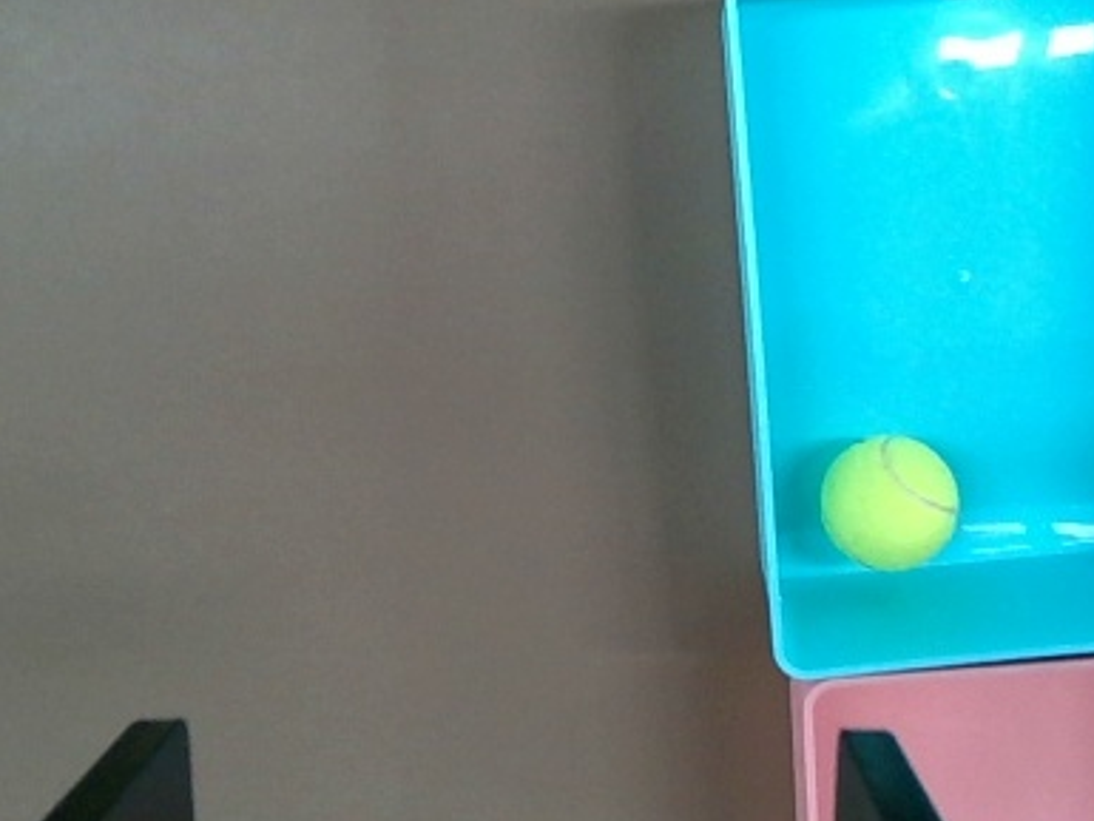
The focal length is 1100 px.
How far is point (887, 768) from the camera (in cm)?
13.3
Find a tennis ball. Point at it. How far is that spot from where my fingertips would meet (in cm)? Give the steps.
Where the fingertips would meet: at (522, 754), depth ≈ 16.4 cm
Tennis ball: at (887, 490), depth ≈ 52.0 cm
Ahead = object depth - fingertip depth = 52.0 - 16.4 = 35.6 cm
Right of the fingertips ≈ 14.9 cm
Down from the fingertips ≈ 0.5 cm
Straight-line distance = √(ahead² + right² + down²) = √(35.6² + 14.9² + 0.5²) = 38.6 cm
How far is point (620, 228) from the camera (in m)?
0.555
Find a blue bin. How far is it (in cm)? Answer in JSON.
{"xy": [1027, 123], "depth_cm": 54.7}
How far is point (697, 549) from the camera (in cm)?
57.7
